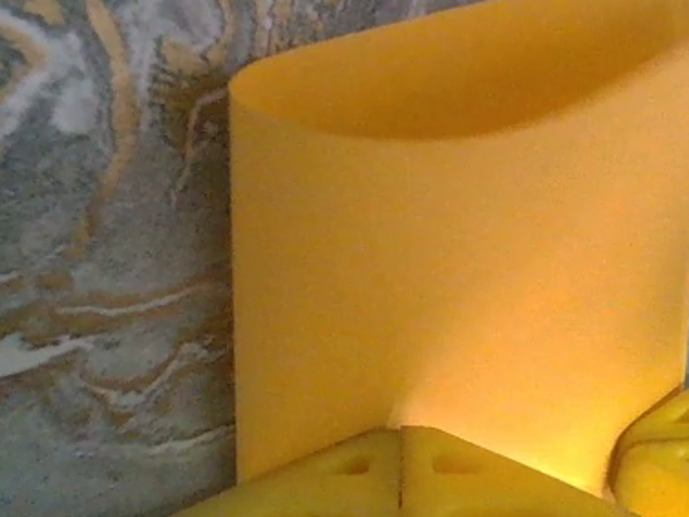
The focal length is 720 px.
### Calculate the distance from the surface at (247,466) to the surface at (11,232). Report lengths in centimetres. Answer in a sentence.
The surface at (11,232) lies at a distance from the surface at (247,466) of about 3.7cm.

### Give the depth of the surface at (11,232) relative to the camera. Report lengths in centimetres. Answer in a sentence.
Seen from the camera, the surface at (11,232) lies at a depth of 5.8cm.

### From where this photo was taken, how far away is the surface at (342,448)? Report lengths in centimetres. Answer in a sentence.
The surface at (342,448) lies at roughly 8.5cm from the camera.

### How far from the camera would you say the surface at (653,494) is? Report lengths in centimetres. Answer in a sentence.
The surface at (653,494) appears at a camera distance of 13.1cm.

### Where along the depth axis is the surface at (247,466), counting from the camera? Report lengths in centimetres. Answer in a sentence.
The estimated depth of the surface at (247,466) from the camera is 8.0cm.

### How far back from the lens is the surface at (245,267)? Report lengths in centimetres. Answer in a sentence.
Judging by eye, the surface at (245,267) is 7.1cm from the camera.

